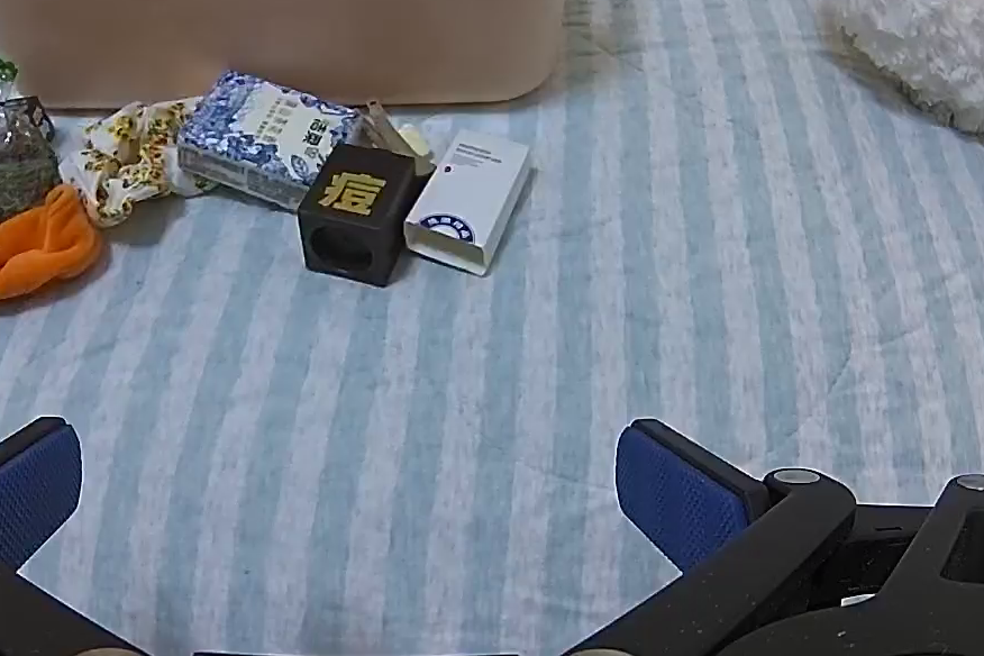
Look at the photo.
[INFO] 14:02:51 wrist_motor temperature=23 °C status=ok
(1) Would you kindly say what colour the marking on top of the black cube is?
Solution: The marking is a gold-yellow character.
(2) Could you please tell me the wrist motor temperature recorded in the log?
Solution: 23 °C
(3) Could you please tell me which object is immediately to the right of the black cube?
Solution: A white box is immediately to the right of the black cube.
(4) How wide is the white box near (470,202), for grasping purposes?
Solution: Roughly 3.5 cm.
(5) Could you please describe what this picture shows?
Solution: A gripper with blue pads reaches over a striped cloth where a black cube, a white box, a blue and white package, a floral cloth and an orange fabric item lie close together.
